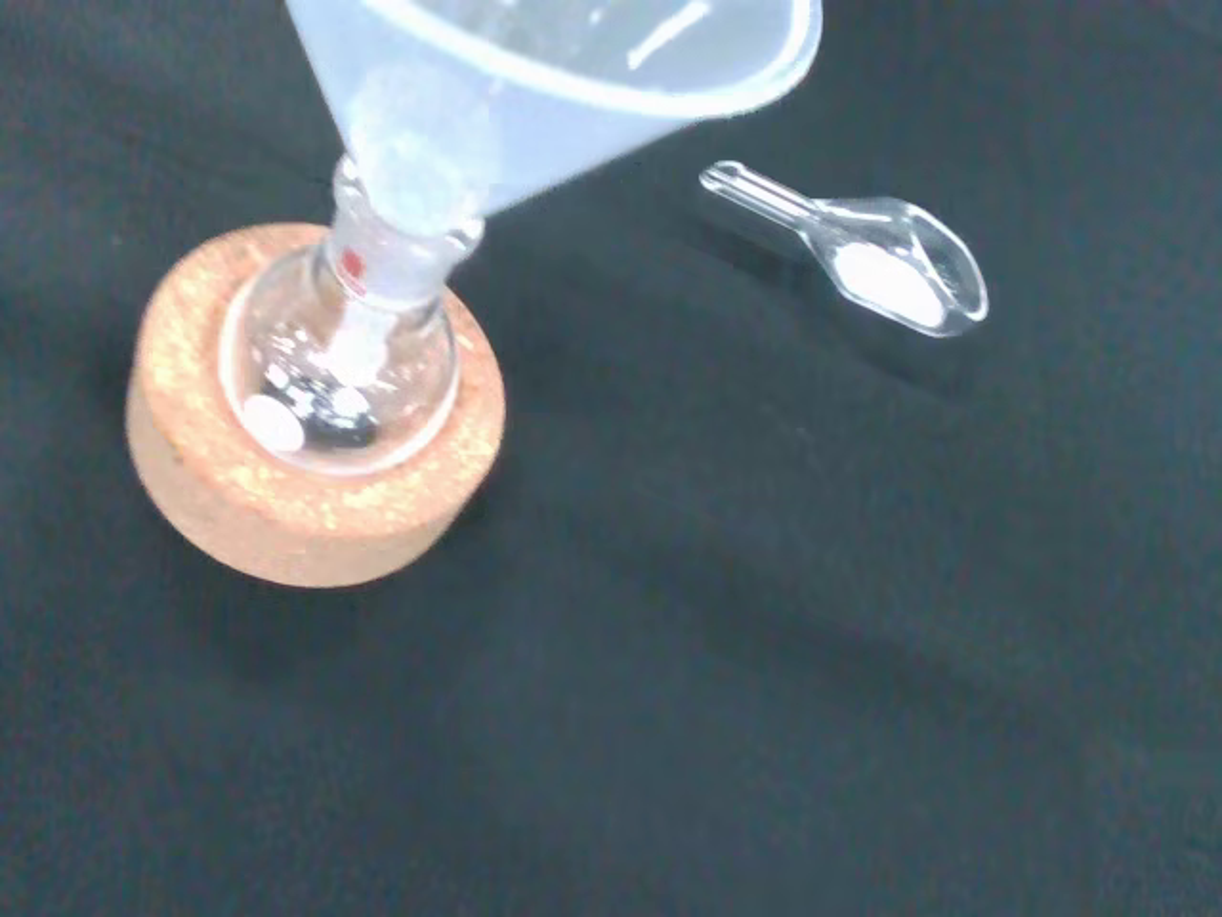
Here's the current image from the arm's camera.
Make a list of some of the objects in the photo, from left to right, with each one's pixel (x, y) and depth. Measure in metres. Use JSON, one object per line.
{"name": "round-bottom glass flask", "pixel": [338, 358], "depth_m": 0.237}
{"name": "clear glass scoop", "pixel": [888, 256], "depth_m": 0.390}

